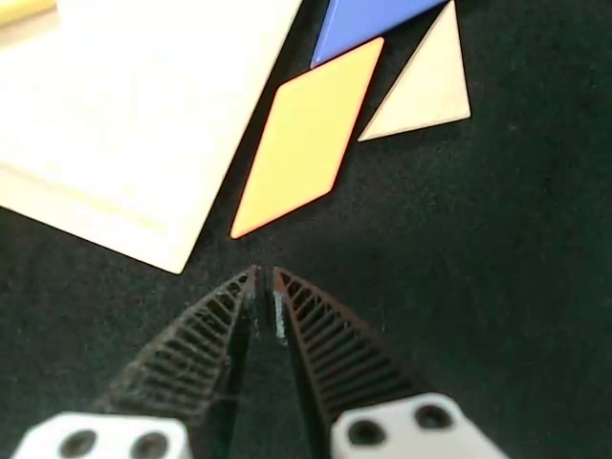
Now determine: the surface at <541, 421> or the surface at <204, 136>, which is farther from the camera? surface at <541, 421>
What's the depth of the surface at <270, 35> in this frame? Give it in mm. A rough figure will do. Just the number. 131
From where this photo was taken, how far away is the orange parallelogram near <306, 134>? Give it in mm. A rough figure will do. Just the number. 138
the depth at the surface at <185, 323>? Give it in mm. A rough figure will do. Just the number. 103
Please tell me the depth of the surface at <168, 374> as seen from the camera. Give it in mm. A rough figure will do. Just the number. 88
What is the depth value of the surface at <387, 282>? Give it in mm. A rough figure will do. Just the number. 155
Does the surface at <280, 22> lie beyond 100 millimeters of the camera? yes
